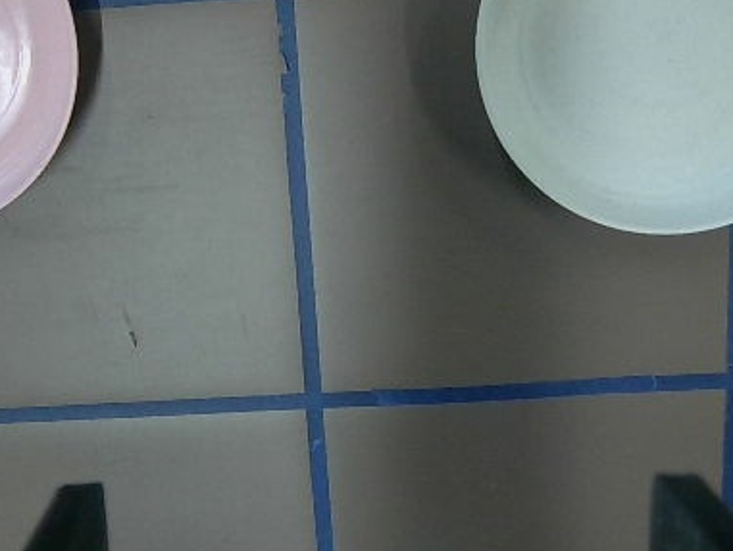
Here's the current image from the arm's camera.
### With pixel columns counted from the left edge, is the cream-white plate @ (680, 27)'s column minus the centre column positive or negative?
positive

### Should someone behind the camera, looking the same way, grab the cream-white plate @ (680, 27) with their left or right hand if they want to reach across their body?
left

